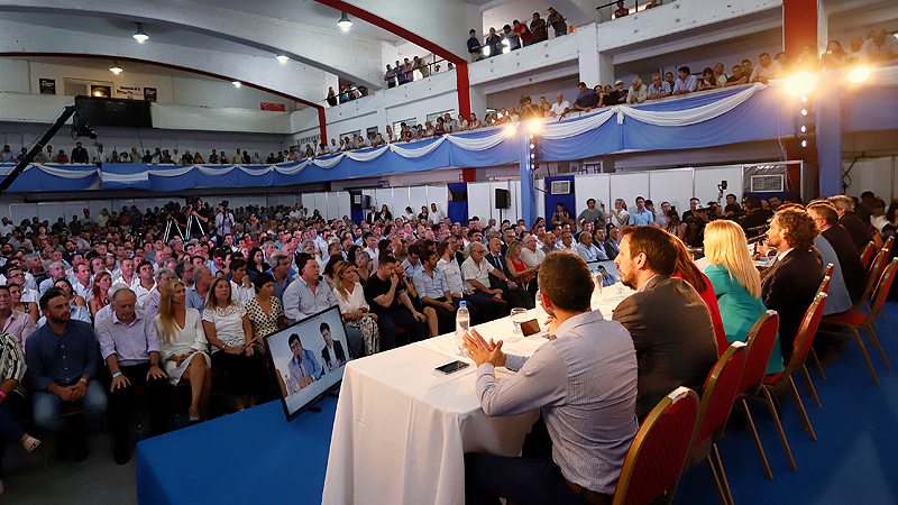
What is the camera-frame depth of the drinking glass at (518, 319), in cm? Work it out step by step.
Opposite edges: (518, 307), (519, 335)
Actual span parallel to the image plane ≈ 16.6 cm
Apparent span = √((519 − 518)² + (335 − 307)²) = 28 px
Focal length ≈ 510 px
Depth = focal length × actual span ÷ apparent span = 510 × 16.6 ÷ 28 = 302.4 cm
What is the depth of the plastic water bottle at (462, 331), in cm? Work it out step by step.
Opposite edges: (463, 300), (462, 355)
Actual span parallel to the image plane ≈ 28.3 cm
Apparent span = √((463 − 462)² + (355 − 300)²) = 55 px
Depth = focal length × actual span ÷ apparent span = 510 × 28.3 ÷ 55 = 262.4 cm
